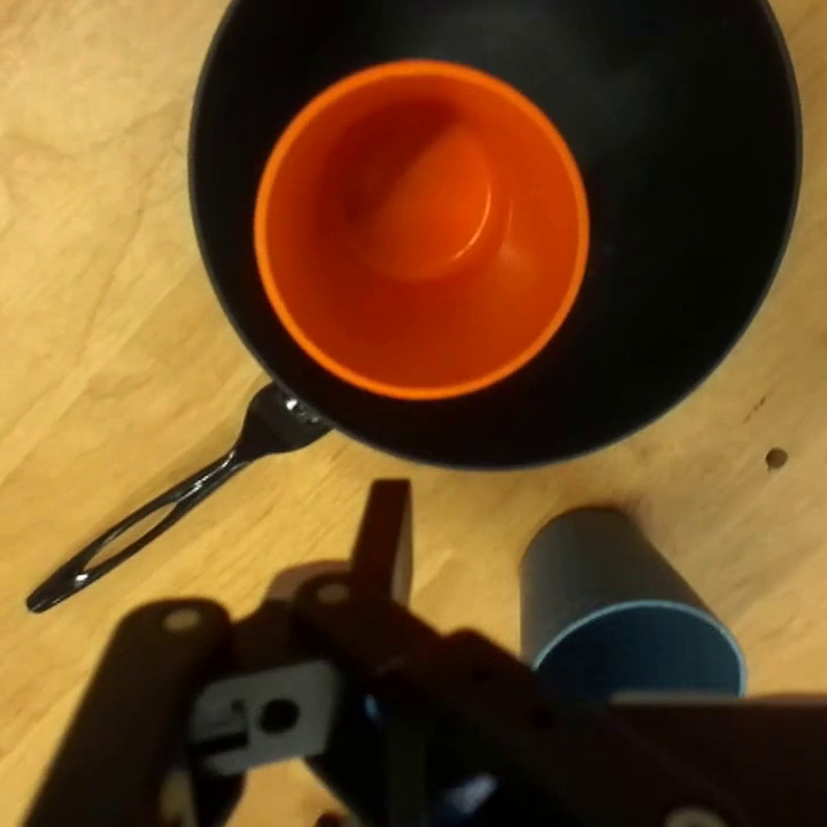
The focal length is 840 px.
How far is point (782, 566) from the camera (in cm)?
37.1
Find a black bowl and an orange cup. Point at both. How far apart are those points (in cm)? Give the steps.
Black bowl: pixel (655, 76), depth ~ 26.8 cm
Orange cup: pixel (420, 202), depth ~ 27.7 cm
Difference in the image plane ~ 8.4 cm
Depth difference = 27.7 - 26.8 = 0.9 cm
Straight-line distance = sqrt(difference in the image plane**2 + depth difference**2) = sqrt(8.4**2 + 0.9**2) = 8.4 cm
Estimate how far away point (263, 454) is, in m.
0.320
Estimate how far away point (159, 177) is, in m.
0.286
